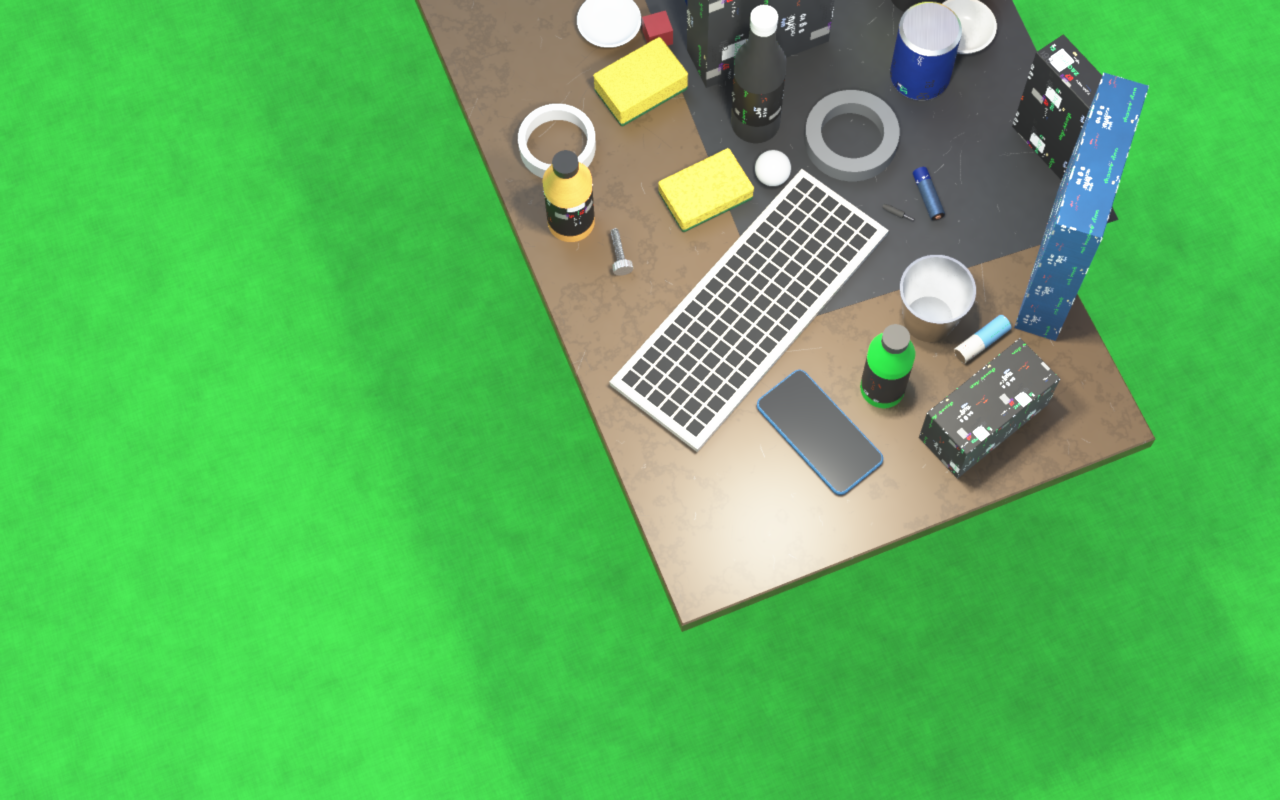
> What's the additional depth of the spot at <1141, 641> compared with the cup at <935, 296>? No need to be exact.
2 feet.
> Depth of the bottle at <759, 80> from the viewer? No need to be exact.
7 feet.
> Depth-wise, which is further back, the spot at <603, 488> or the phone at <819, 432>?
The spot at <603, 488>.
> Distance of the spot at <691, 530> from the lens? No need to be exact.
7 feet.
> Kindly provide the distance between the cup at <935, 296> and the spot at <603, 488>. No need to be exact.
3 feet.
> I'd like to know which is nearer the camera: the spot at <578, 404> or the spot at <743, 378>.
The spot at <743, 378>.
